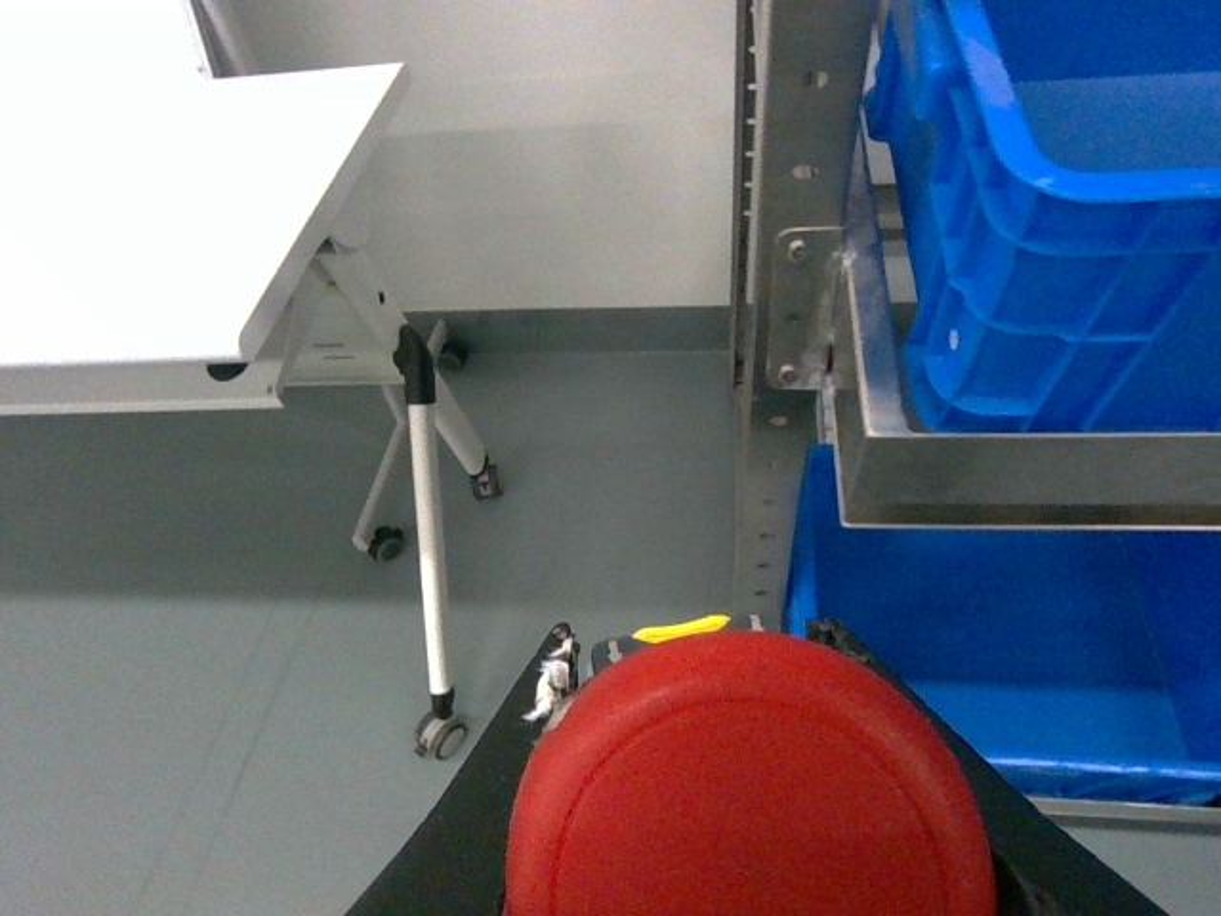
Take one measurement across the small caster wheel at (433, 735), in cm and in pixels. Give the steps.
Physical size ≈ 6.5 cm
Edge pixels: (416, 733), (463, 740)
Size in the image = √((463 - 416)² + (740 - 733)²) = 48 px
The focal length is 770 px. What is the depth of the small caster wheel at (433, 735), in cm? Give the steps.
Distance = focal length · physical size / size in the image = 770 · 6.5 / 48 = 104.3 cm
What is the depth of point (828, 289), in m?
0.475
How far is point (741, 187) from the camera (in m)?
1.060
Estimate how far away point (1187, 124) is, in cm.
50.9
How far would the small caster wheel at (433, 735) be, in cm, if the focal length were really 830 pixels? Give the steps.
Distance = focal length · physical size / size in the image = 830 · 6.5 / 48 = 112.4 cm
